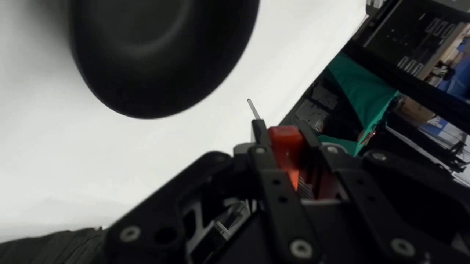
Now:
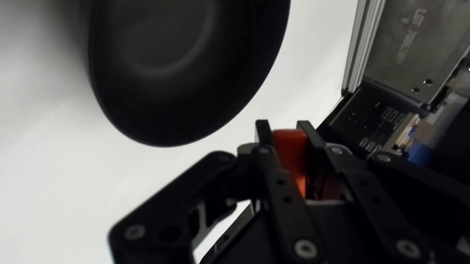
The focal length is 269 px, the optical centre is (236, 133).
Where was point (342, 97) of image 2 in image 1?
[367, 15]
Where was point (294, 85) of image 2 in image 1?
[306, 9]
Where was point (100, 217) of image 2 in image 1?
[128, 154]
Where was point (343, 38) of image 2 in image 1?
out of view
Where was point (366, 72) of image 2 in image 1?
out of view
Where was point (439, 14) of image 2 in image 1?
out of view
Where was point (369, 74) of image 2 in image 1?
out of view
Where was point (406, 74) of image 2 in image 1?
out of view
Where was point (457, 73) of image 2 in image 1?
out of view
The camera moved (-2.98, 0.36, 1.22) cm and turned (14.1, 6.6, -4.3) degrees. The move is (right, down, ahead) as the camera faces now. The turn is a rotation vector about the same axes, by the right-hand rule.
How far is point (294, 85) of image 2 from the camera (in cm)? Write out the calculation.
Match in image 1: (306, 9)
Lens distortion: small
Corrected for the turn = (306, 9) rotated by (-14.1, -6.6, 4.3) degrees = (276, 88)
Disparity in x = 276 - 294 = -18 px
Pixels from centre = 276 - 236 = 40 px
Depth = (focal length * move right - pixels from centre * move ahead) / disparity = (269 * (-2.98) - 40 * 1.22) / (-18) = (-801.62 - 48.8) / (-18) = -850.42 / (-18) = 47.2 cm
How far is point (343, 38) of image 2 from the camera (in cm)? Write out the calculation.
Match in image 1: out of view, so can't triangulate
Depth by eye: about 53.6 cm
